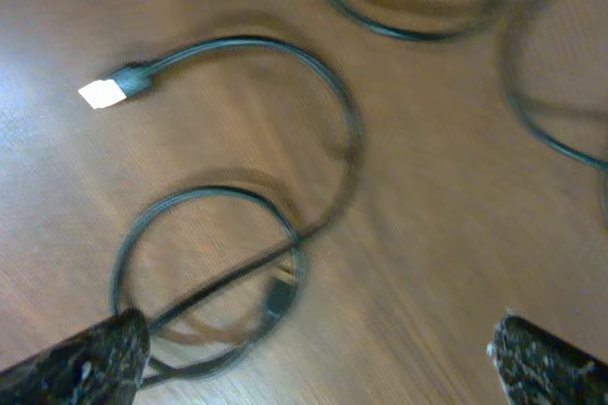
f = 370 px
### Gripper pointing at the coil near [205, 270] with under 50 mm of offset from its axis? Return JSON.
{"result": false}

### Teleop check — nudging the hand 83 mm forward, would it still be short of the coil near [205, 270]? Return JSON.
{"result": true}

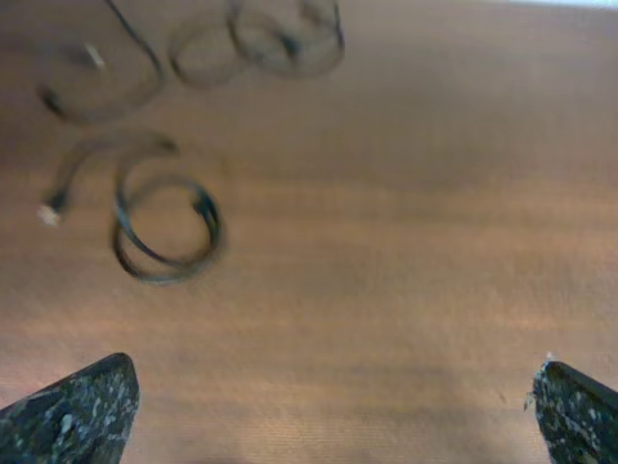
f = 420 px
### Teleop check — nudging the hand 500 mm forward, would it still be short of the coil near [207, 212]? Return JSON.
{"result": false}

